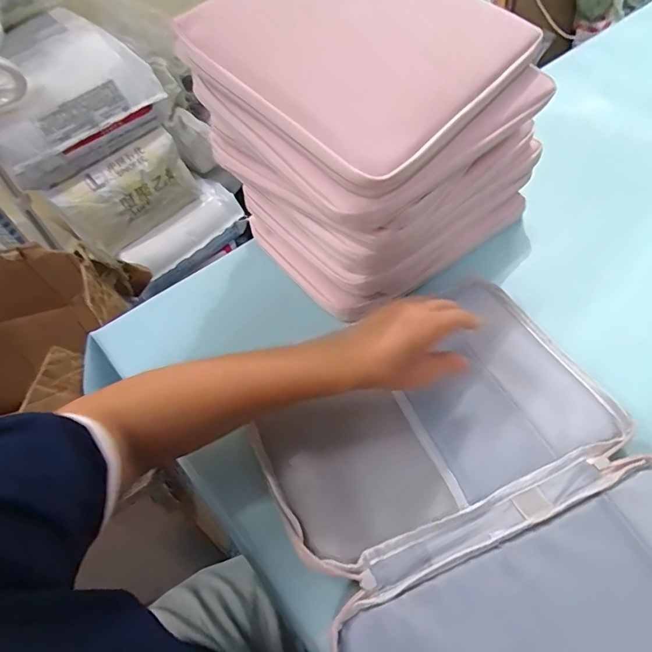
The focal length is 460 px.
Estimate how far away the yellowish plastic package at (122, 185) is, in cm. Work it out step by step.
Endpoints: (73, 229), (185, 165)
True size ≈ 31.1 cm
Apparent size = √((185 - 73)² + (229 - 165)²) = 129 px
Distance from the camera = focal length · true size / apparent size = 460 · 31.1 / 129 = 110.9 cm
